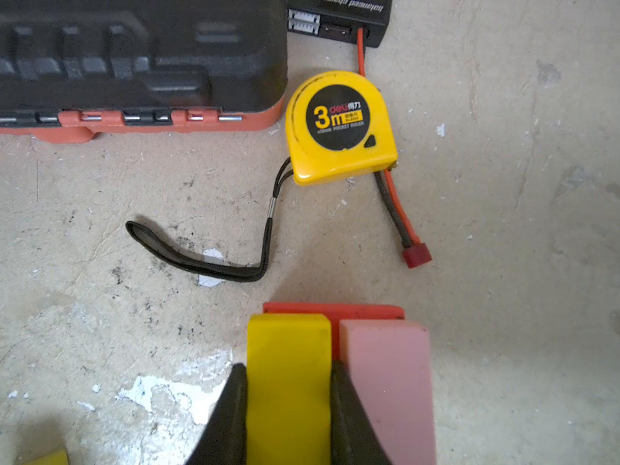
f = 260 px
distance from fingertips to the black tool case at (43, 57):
15.9 cm.
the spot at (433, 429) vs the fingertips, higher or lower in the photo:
Lower.
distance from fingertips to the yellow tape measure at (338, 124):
11.9 cm.
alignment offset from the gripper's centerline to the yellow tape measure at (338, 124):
Right: 3.2 cm, then up: 7.1 cm.
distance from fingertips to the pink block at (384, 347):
3.9 cm.
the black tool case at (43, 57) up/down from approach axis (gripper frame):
Up: 9.9 cm.
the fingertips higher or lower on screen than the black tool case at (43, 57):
Lower.
